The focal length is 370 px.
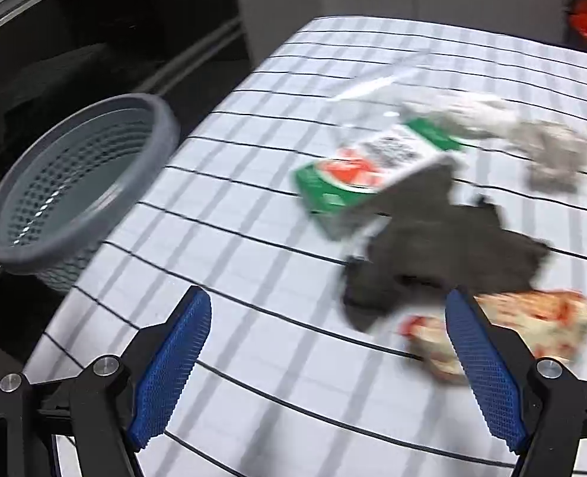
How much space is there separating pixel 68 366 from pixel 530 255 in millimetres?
315

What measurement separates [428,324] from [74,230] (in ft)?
0.91

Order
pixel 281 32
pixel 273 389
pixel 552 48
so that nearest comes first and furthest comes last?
pixel 273 389
pixel 552 48
pixel 281 32

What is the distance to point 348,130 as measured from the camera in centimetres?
31.7

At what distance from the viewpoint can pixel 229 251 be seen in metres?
0.25

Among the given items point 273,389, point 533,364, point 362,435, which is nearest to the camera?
point 533,364

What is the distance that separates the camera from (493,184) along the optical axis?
24.6cm

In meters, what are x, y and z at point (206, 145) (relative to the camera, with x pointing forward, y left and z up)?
(0.343, 0.086, 0.089)

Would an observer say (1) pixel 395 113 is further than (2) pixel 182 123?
No

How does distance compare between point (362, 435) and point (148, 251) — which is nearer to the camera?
point (362, 435)

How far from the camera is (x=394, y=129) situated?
0.27 m

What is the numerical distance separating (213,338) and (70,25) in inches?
21.75

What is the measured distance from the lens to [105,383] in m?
0.07

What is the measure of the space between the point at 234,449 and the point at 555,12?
132.1 centimetres

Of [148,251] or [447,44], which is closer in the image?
[148,251]

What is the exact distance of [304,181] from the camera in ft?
0.80

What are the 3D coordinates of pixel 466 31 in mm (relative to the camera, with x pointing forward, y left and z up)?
(418, -245, 295)

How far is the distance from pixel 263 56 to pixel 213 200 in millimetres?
824

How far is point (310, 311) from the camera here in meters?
0.21

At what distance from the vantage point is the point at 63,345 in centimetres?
22.3

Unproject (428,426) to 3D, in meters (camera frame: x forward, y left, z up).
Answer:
(0.156, -0.064, -0.096)

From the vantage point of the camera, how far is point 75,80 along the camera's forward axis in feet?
1.60

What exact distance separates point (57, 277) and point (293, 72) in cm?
34.9
